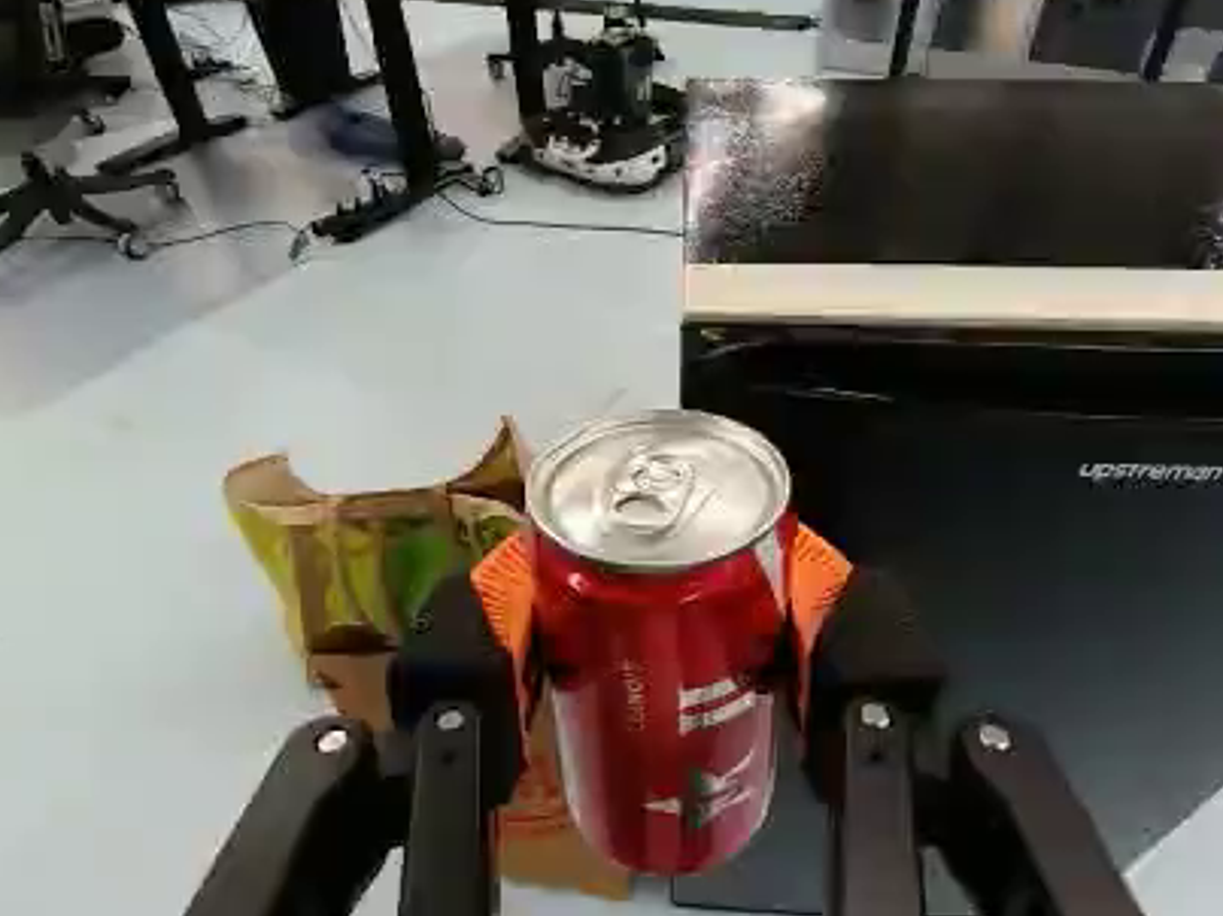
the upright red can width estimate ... 2in.
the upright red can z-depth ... 6in.
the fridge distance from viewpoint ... 16in.
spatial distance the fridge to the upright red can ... 14in.
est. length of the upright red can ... 4in.
